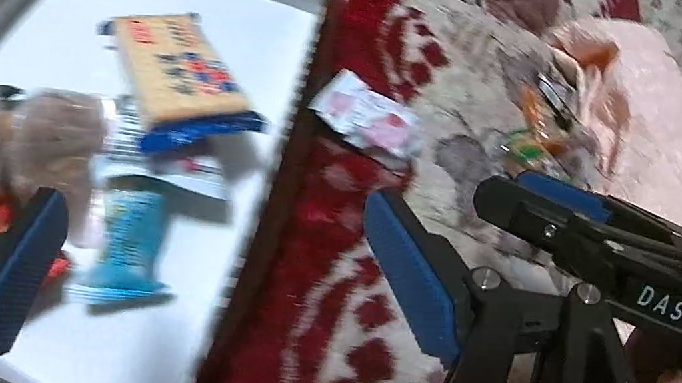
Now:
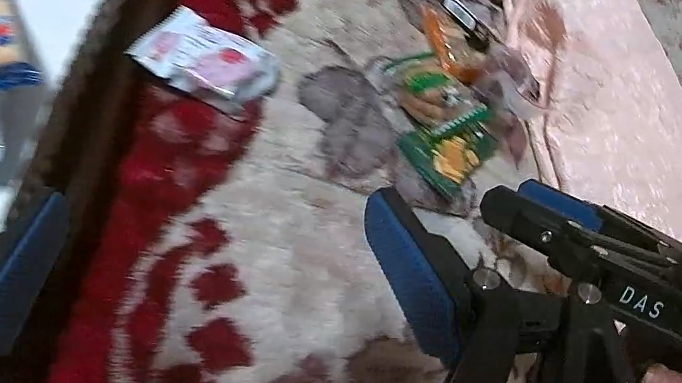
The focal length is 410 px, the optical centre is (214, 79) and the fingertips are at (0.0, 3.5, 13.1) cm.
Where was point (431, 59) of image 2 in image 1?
[528, 134]
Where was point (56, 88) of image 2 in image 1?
[282, 138]
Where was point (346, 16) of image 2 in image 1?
[468, 91]
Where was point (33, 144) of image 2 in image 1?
[265, 188]
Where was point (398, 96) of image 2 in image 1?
[505, 163]
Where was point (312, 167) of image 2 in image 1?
[449, 218]
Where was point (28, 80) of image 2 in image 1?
[255, 128]
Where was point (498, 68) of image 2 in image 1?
[579, 145]
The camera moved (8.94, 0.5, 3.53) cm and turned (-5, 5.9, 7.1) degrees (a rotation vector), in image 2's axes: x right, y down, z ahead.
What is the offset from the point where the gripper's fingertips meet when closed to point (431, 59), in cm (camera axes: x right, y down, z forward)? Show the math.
Match in image 1: (528, 134)
Lens distortion: too large to triangulate
Depth by eye ≈ 27.8 cm
Right of the camera ≈ 16.4 cm
Down from the camera ≈ -1.5 cm
From the fingertips = (right, down, depth) - fingertips = (16.4, -1.5, 27.8) - (0.0, 3.5, 13.1) = (16.4, -5.0, 14.7) cm
Between the fingers? no
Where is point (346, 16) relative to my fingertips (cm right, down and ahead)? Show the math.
Match in image 1: (468, 91)
Lens distortion: too large to triangulate
Depth by eye ≈ 30.1 cm
Right of the camera ≈ 10.1 cm
Down from the camera ≈ -4.8 cm
From the fingertips = (right, down, depth) - fingertips = (10.1, -4.8, 30.1) - (0.0, 3.5, 13.1) = (10.1, -8.3, 17.0) cm
Between the fingers? no
